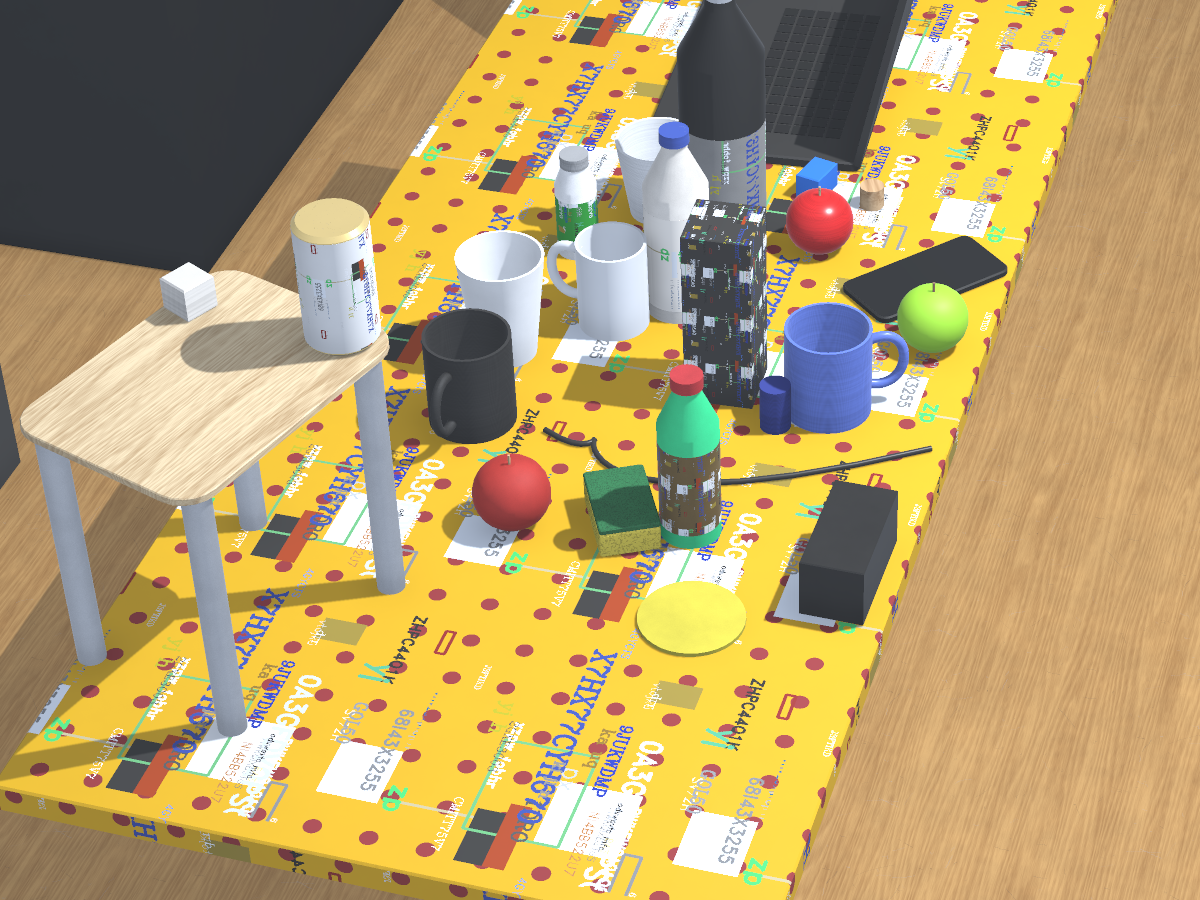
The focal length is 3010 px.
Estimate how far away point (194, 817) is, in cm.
251.7
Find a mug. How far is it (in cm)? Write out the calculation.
Pixel: (834, 366)
Edge pixels: (846, 305), (846, 430)
Size in the image = 430 - 305 = 125 px
Physical size ≈ 12.0 cm
Depth = focal length * physical size / size in the image = 3010 * 12.0 / 125 = 289.0 cm
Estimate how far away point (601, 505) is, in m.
2.764
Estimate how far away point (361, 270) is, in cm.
251.0
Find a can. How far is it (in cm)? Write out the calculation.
Pixel: (336, 276)
Edge pixels: (326, 199), (346, 354)
Size in the image = sqrt((346 - 326)^2 + (354 - 199)^2) = 156 px
Physical size ≈ 13.3 cm
Depth = focal length * physical size / size in the image = 3010 * 13.3 / 156 = 256.6 cm
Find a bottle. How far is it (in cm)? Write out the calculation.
Pixel: (574, 196)
Edge pixels: (573, 146), (578, 233)
Size in the image = sqrt((578 - 573)^2 + (233 - 146)^2) = 87 px
Physical size ≈ 9.1 cm
Depth = focal length * physical size / size in the image = 3010 * 9.1 / 87 = 314.8 cm
